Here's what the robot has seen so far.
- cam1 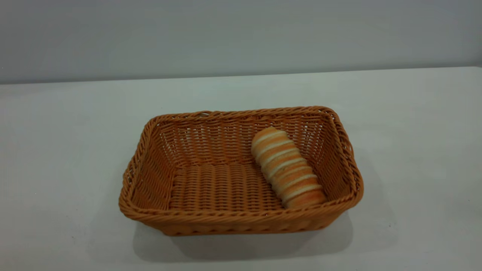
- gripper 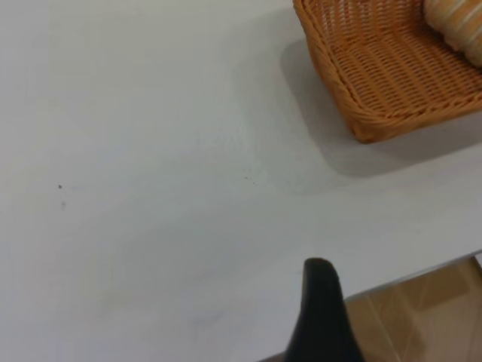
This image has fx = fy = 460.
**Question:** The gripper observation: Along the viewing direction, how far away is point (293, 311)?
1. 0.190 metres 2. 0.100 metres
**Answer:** 2

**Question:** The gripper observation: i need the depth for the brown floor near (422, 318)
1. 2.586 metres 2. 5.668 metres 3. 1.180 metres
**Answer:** 3

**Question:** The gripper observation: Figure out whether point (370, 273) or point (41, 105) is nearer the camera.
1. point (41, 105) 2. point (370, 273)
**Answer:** 2

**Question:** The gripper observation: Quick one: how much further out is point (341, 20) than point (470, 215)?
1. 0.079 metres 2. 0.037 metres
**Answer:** 1

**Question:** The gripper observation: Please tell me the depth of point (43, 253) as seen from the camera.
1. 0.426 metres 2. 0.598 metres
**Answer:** 1

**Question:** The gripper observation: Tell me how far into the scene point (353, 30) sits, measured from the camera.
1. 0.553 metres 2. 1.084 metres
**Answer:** 1

